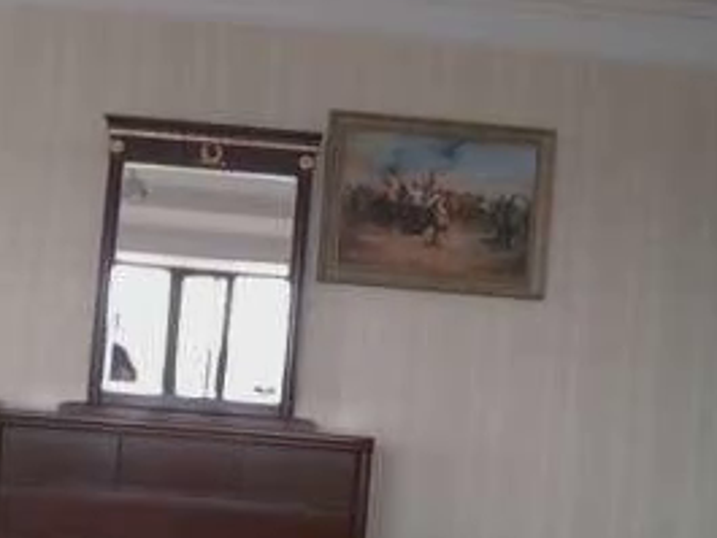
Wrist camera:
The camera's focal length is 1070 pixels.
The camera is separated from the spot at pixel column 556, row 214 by 3.849 metres.
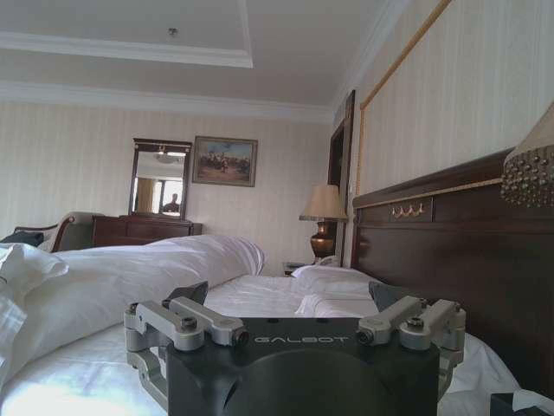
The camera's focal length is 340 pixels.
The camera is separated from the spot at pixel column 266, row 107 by 4.390 metres.
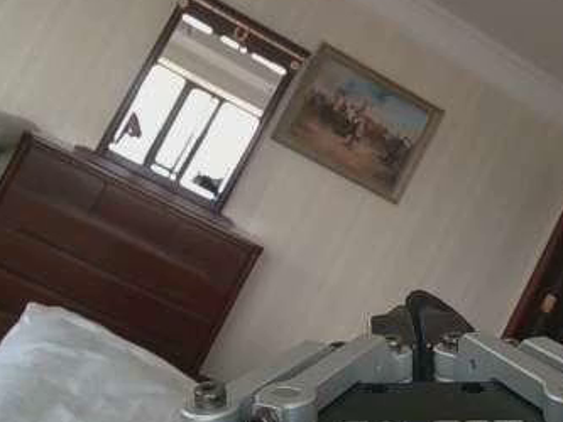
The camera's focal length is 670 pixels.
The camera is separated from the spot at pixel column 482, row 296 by 3.850 metres.
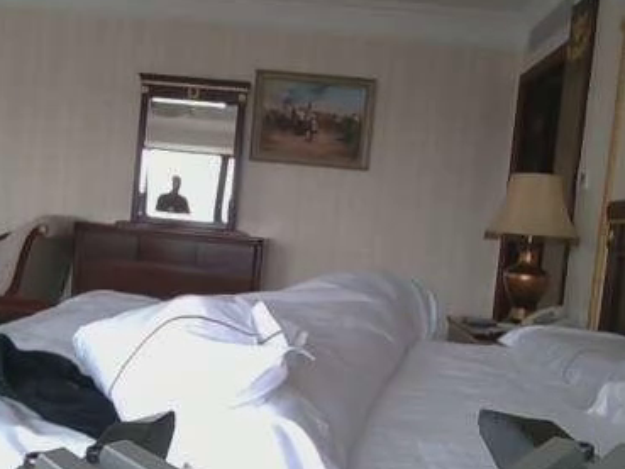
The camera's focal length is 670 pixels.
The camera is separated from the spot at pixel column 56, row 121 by 4.514 metres.
